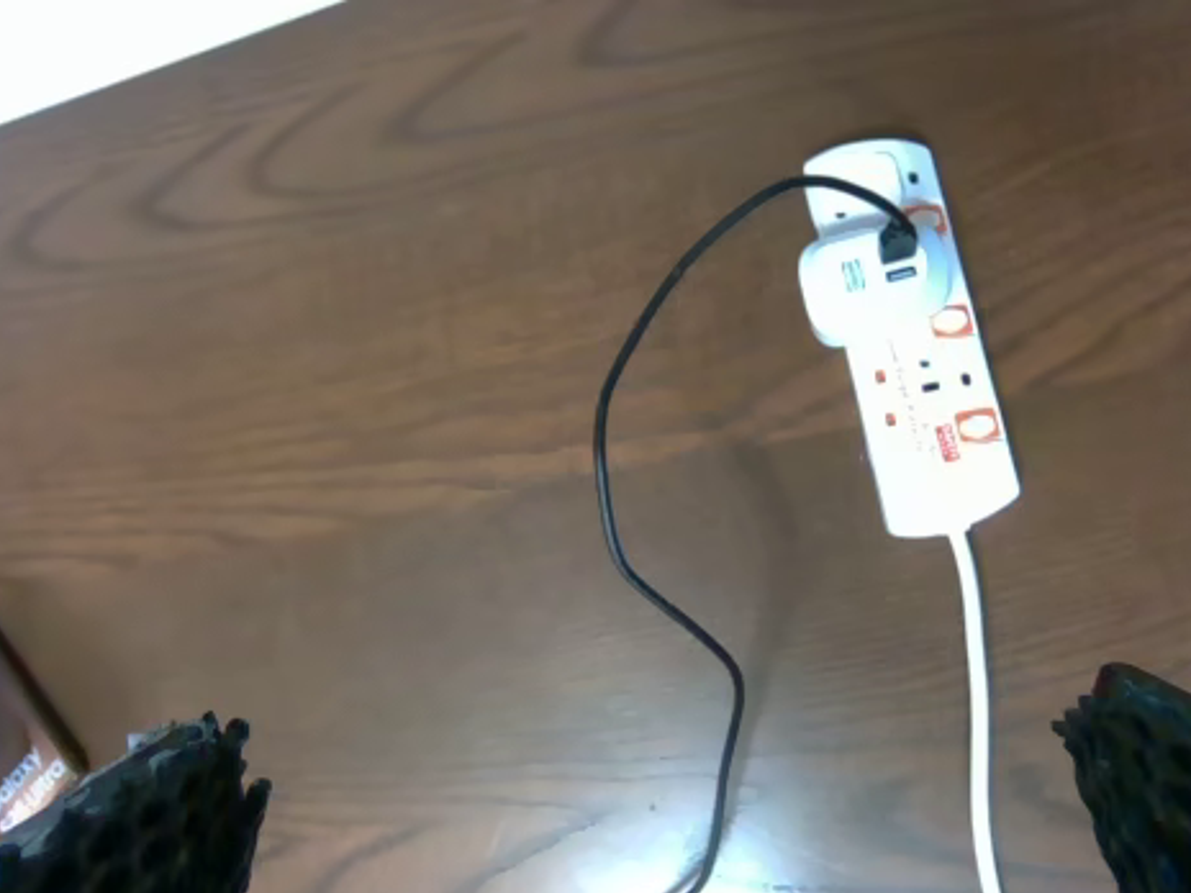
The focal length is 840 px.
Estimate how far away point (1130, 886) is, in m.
0.085
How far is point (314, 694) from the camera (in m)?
0.503
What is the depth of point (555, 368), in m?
0.490
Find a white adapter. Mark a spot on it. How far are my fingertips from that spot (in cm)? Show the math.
Where the fingertips would meet: pixel (629, 763), depth ~ 9.5 cm
White adapter: pixel (886, 291), depth ~ 39.1 cm
Forward = object depth - fingertip depth = 39.1 - 9.5 = 29.6 cm
Right of the fingertips ~ 12.0 cm
Down from the fingertips ~ -11.3 cm
Distance = sqrt(forward**2 + right**2 + down**2) = sqrt(29.6**2 + 12.0**2 + (-11.3)**2) = 33.9 cm
